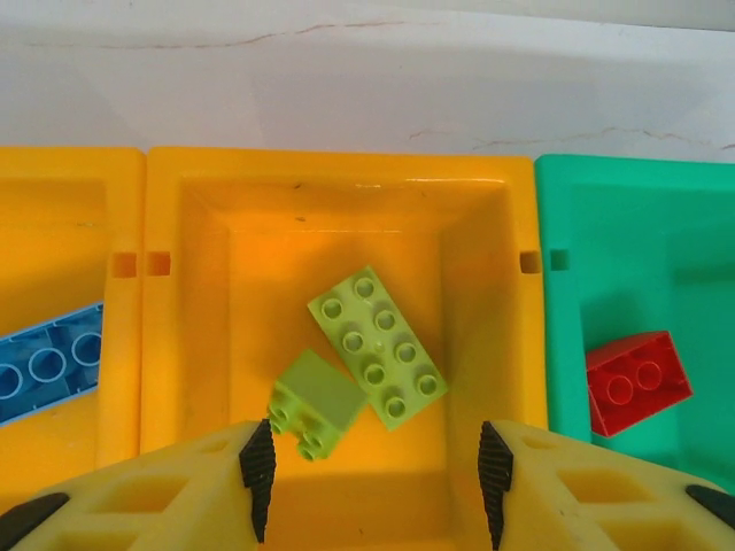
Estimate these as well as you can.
The real-world width of the small light green brick at [312, 402] is close to 33 millimetres.
The straight-line distance between the green bin at [643, 218] and the red brick at [637, 381] is 73 millimetres.
Looking at the red brick at [637, 381] and the blue brick at [46, 365], the camera sits closer to the blue brick.
